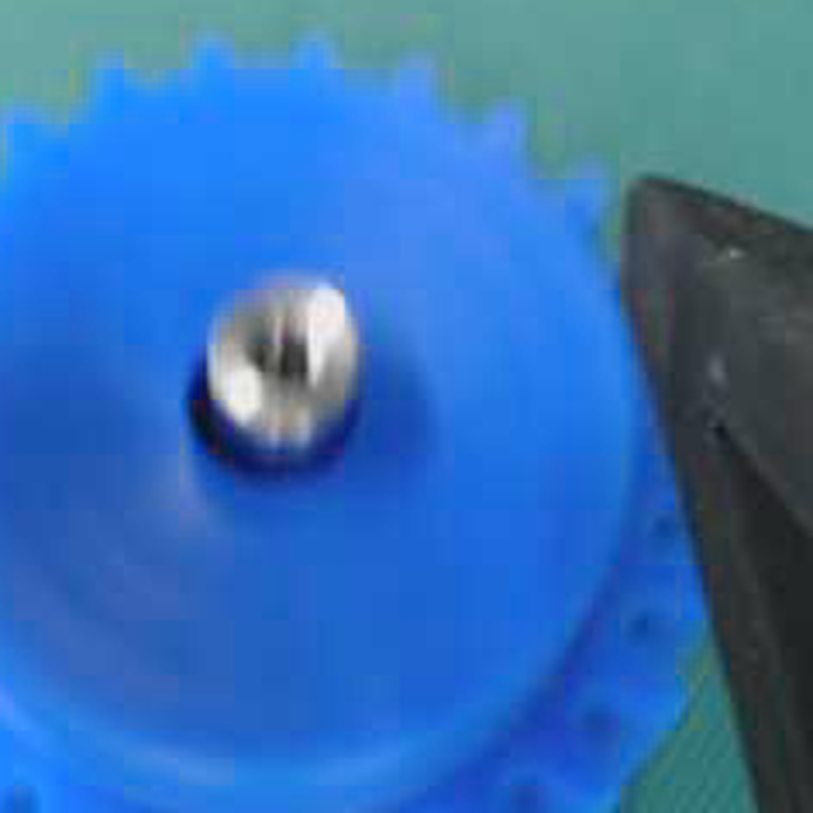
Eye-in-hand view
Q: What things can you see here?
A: I can see a blue gear, a shiny metal shaft at its center, a black gripper finger and a green surface.
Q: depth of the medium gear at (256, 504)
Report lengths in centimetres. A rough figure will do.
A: The distance from the camera to the medium gear at (256, 504) is 17 cm.
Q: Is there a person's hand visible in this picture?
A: No, there isn't.
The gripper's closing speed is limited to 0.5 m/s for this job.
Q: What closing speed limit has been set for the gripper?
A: The gripper's closing speed is limited to 0.5 m/s.
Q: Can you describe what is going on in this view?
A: A blue toothed wheel fills most of the view, with a shiny metal piece poking up at its center. A dark, pointed gripper finger comes in from the right, close to the wheel's edge. The surface behind them is a plain green.
